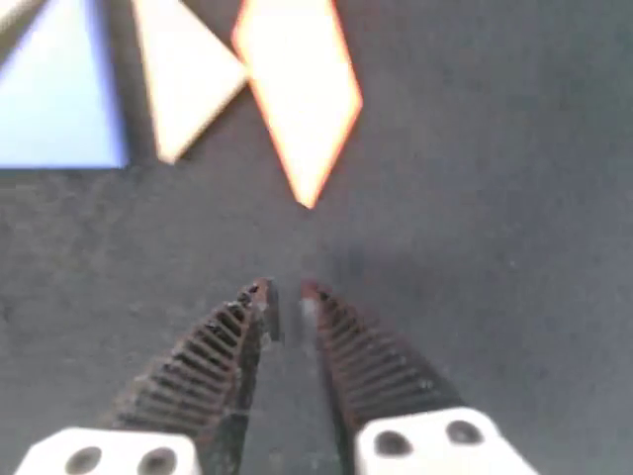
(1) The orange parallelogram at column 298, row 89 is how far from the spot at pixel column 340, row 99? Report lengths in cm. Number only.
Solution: 1.3
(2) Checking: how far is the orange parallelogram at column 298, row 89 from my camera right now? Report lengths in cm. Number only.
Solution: 12.9
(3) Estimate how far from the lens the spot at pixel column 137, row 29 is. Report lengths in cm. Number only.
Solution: 12.2
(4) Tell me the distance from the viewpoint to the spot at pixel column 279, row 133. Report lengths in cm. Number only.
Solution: 13.4
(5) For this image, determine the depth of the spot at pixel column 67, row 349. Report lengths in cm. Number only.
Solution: 15.5
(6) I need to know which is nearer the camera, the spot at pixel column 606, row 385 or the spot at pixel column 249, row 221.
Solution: spot at pixel column 249, row 221
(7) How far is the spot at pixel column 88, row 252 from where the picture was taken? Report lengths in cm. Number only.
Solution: 14.4
